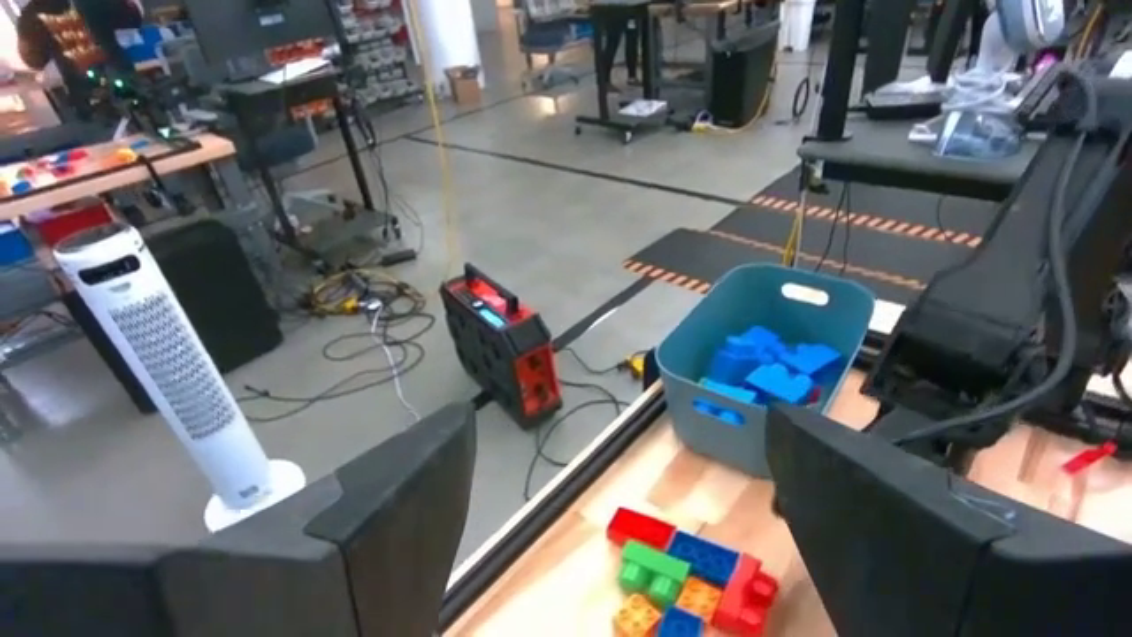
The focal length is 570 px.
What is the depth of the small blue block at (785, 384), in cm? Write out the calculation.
Real span ≈ 6.6 cm
Edges: (753, 371), (809, 395)
Apparent span = √((809 − 753)² + (395 − 371)²) = 61 px
Distance = focal length × real span / apparent span = 570 × 6.6 / 61 = 61.7 cm
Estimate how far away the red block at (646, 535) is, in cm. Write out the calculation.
Real span ≈ 6.0 cm
Edges: (611, 523), (669, 543)
Apparent span = √((669 − 611)² + (543 − 523)²) = 61 px
Distance = focal length × real span / apparent span = 570 × 6.0 / 61 = 56.1 cm
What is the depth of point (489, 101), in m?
5.944
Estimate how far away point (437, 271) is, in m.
3.004
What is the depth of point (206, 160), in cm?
228.7
